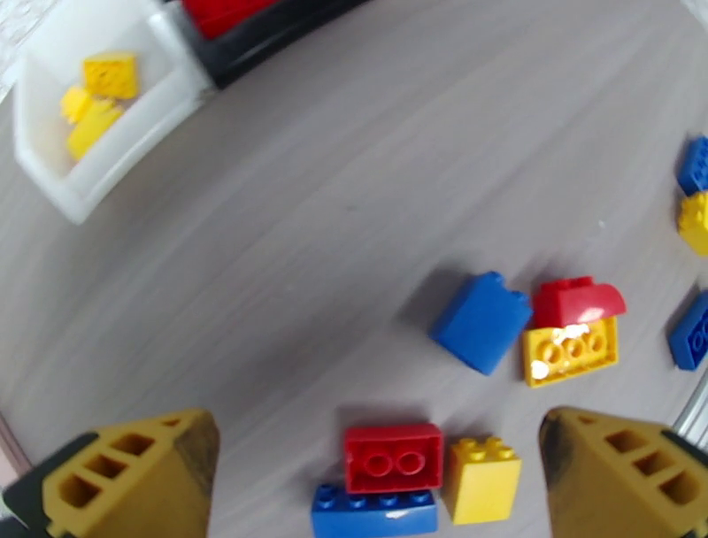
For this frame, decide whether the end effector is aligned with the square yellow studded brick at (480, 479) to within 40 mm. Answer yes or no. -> No.
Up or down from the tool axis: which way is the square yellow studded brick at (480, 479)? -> down
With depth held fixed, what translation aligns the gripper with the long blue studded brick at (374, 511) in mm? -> 1 left and 95 down
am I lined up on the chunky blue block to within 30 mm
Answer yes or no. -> No.
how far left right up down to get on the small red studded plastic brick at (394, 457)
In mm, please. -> 9 right and 80 down
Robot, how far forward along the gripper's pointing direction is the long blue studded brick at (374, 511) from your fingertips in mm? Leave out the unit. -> 16
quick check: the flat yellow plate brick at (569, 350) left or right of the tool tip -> right
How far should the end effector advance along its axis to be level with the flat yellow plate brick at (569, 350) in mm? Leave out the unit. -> 81
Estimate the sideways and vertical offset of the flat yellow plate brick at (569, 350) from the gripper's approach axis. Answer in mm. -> 112 right and 49 down
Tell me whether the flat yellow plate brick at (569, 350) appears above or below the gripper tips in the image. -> Above.
